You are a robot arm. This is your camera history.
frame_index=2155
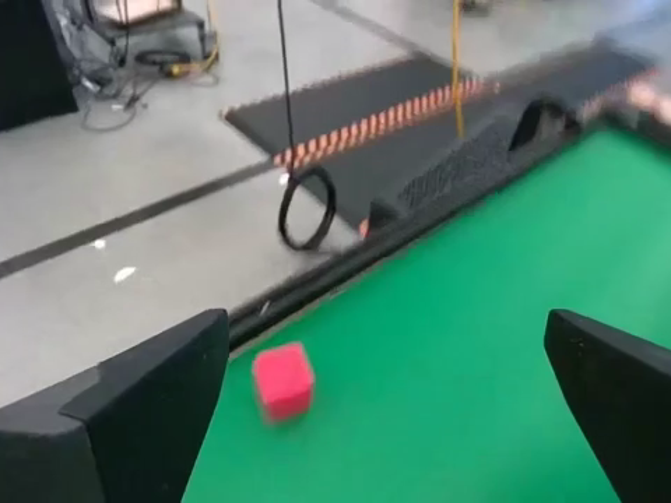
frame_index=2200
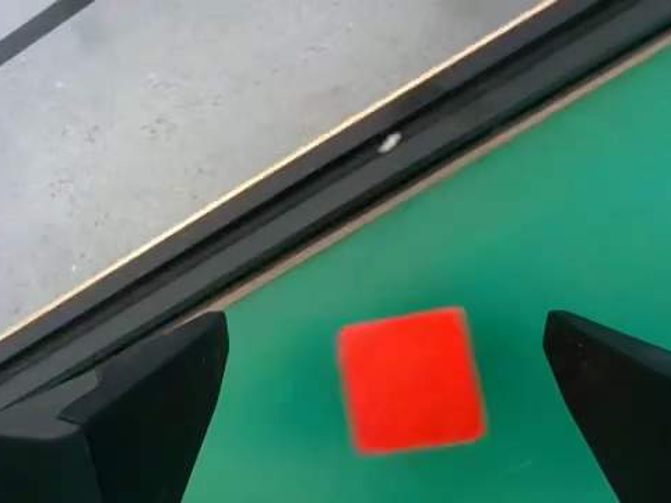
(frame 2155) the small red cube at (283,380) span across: 3.7 centimeters.
